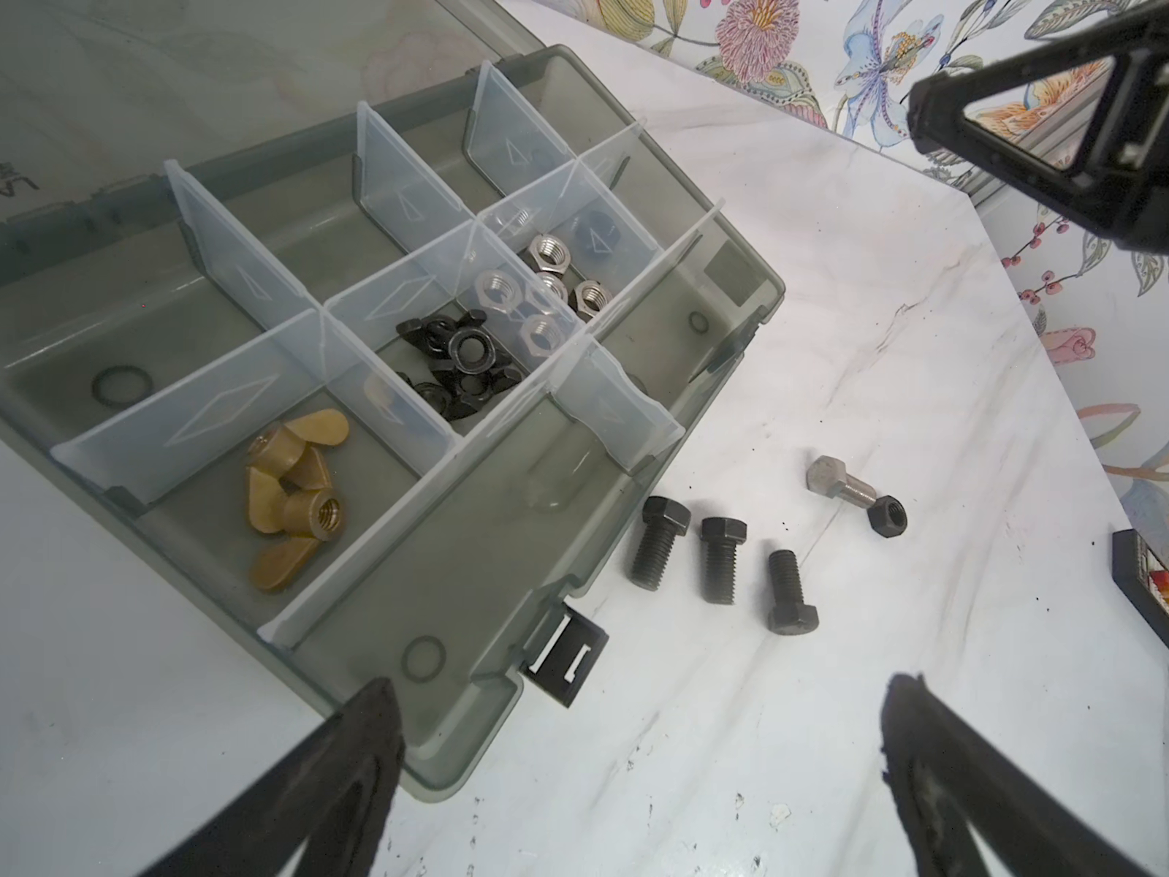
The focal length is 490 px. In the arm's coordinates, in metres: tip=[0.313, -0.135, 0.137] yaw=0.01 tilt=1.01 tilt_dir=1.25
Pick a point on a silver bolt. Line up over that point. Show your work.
Silver bolt: pixel (834, 482)
Spot straight below the gripper: (522, 704)
Error right in the image: about 0.198 m
Error up in the image: about 0.113 m
Image right, in the arm's axes = (cos(yaw), sin(yaw)) = (cos(0.01), sin(0.01)) = (1.000, 0.010)
Image up, in the arm's axes = (-sin(yaw), cos(yaw)) = (-0.010, 1.000)
Move = error right * image right + error up * image up = 0.198 * (1.000, 0.010) + 0.113 * (-0.010, 1.000) = (0.197, 0.115) m
Target = tip + move = (0.313, -0.135) + (0.197, 0.115) = (0.510, -0.020) m
Distance to move = sqrt(0.197^2 + 0.115^2) = 0.228 m
Lined up already (within 0.02 m)? 0.228 >= 0.02, so no
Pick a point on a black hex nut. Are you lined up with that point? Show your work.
Black hex nut: pixel (887, 516)
Spot straight below the gripper: (522, 704)
Error right in the image: about 0.252 m
Error up in the image: about 0.101 m
Image right, in the arm's axes = (cos(yaw), sin(yaw)) = (cos(0.01), sin(0.01)) = (1.000, 0.010)
Image up, in the arm's axes = (-sin(yaw), cos(yaw)) = (-0.010, 1.000)
Move = error right * image right + error up * image up = 0.252 * (1.000, 0.010) + 0.101 * (-0.010, 1.000) = (0.251, 0.104) m
Target = tip + move = (0.313, -0.135) + (0.251, 0.104) = (0.564, -0.031) m
Distance to move = sqrt(0.251^2 + 0.104^2) = 0.272 m
Lined up (within 0.02 m)? 0.272 >= 0.02, so no
